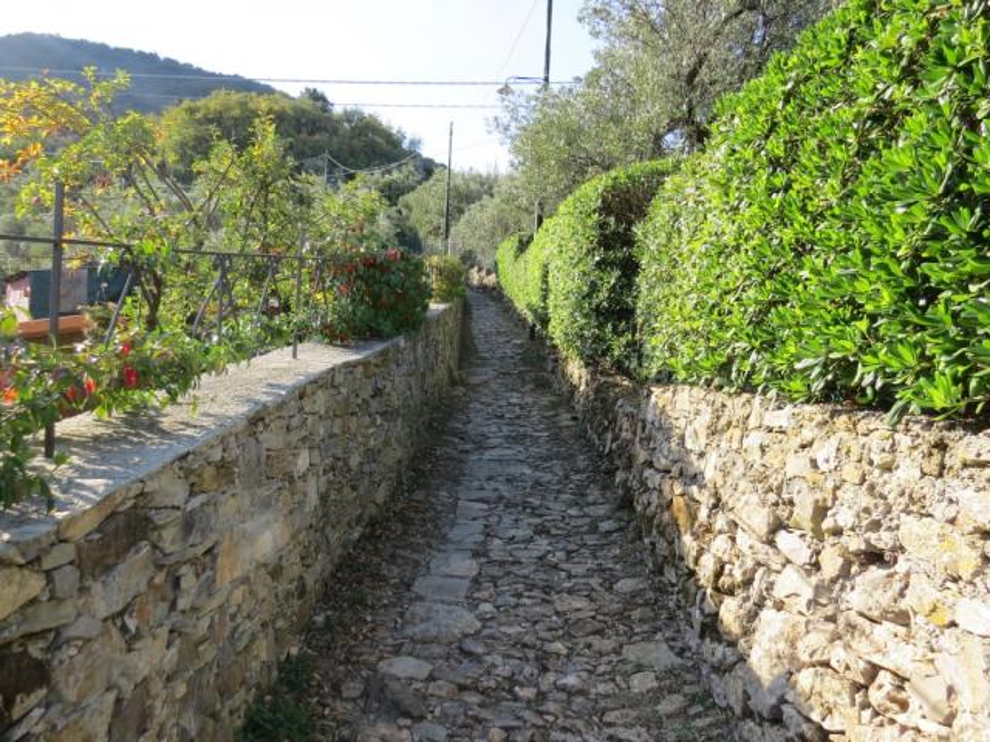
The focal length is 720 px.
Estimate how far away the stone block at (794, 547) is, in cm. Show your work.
Endpoints: (777, 531), (813, 562)
Physical span ≈ 20.5 cm
Apparent span = sqrt((813 - 777)^2 + (562 - 531)^2) = 48 px
Depth = focal length * physical span / apparent span = 720 * 20.5 / 48 = 307.5 cm
